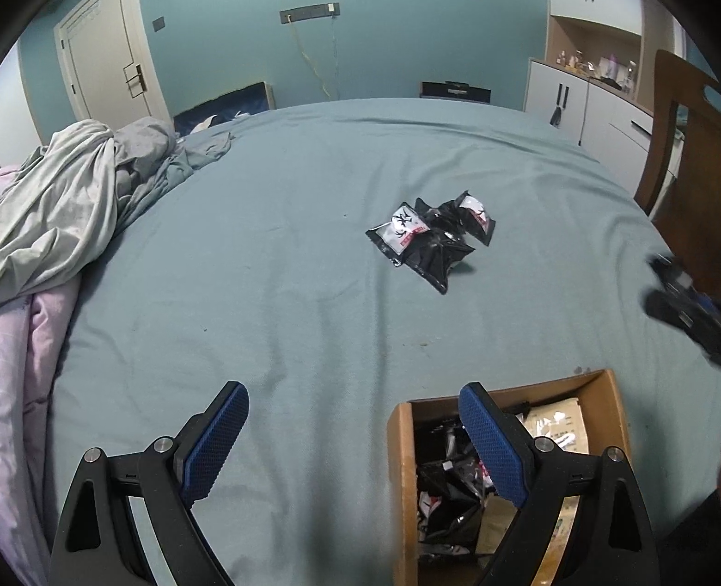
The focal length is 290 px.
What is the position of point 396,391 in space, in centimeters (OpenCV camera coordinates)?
(3.0, 8.1, 22.7)

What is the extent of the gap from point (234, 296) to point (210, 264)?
0.251ft

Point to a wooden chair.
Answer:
[685,167]

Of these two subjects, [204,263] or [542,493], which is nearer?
[542,493]

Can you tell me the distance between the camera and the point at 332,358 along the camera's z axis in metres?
0.25

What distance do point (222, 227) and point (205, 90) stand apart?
1717mm

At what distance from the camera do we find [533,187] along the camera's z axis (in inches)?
16.34

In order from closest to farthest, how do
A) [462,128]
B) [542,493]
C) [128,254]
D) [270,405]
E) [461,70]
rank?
[542,493] < [270,405] < [128,254] < [462,128] < [461,70]

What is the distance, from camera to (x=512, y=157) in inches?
19.03

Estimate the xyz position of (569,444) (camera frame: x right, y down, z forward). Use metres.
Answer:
(0.162, 0.114, 0.152)

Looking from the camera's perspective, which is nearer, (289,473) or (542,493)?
(542,493)

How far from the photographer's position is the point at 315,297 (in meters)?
0.29

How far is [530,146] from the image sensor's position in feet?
1.73

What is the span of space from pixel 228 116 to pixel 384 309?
1738 mm

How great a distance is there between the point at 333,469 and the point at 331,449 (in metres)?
0.02

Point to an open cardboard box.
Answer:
(610, 397)

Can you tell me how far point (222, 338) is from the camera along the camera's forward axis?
10.31 inches

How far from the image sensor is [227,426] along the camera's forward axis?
85mm

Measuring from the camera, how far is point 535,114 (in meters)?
1.30
